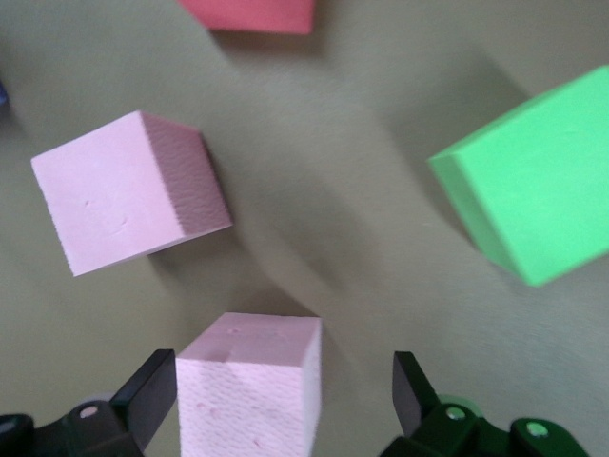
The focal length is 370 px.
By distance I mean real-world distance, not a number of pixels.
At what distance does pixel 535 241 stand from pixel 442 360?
3.99 inches

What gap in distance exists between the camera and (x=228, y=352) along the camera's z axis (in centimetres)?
17.7

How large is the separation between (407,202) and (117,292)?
0.19 metres

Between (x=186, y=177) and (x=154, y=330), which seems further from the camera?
(x=154, y=330)

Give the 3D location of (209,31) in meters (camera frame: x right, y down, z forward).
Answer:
(-0.056, -0.114, 0.209)

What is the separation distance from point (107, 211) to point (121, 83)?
0.10 m

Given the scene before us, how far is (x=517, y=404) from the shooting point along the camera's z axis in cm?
21.0

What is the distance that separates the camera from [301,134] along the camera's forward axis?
0.21 meters

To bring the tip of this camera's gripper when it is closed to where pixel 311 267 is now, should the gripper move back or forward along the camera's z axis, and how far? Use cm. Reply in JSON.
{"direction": "forward", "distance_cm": 5.4}

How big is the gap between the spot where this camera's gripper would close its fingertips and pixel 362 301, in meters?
0.07

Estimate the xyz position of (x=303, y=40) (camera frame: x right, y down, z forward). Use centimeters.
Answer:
(-0.2, -10.6, 20.1)

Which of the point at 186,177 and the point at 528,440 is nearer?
the point at 528,440

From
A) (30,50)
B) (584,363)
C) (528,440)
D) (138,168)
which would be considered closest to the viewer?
(528,440)

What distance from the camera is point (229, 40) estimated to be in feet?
0.68

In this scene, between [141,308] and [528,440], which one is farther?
[141,308]

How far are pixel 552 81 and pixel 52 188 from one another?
0.823 ft

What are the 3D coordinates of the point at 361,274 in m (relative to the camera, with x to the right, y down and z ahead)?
(0.031, 0.024, 0.214)

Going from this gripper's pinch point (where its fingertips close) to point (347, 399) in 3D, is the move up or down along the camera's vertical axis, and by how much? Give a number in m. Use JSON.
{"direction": "down", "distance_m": 0.040}

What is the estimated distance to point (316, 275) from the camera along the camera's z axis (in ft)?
0.71

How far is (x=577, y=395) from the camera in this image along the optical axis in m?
0.20

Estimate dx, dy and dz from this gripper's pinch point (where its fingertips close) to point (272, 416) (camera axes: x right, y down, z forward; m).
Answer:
(-0.006, 0.021, 0.002)

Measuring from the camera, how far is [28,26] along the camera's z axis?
0.23m

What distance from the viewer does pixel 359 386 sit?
0.22 m

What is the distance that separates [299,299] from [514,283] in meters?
0.12

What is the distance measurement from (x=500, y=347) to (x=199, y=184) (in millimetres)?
191

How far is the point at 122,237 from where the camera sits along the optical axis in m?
0.17

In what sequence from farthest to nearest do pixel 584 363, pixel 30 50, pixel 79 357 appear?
pixel 79 357
pixel 30 50
pixel 584 363
